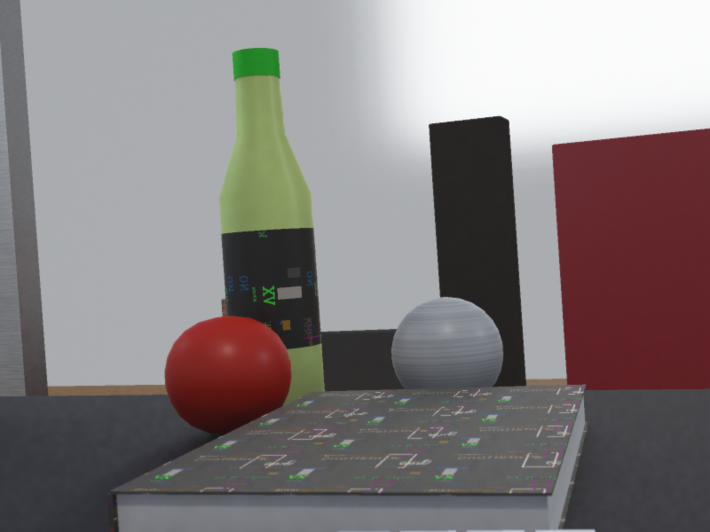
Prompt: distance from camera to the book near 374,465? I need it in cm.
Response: 34.7

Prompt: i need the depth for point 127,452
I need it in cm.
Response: 51.4

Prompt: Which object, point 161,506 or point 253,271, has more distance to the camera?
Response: point 253,271

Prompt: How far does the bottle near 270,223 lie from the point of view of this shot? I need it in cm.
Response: 60.4

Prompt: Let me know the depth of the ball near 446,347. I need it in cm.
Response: 55.2

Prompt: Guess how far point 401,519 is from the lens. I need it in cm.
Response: 30.9

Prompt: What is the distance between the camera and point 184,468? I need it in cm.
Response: 36.5

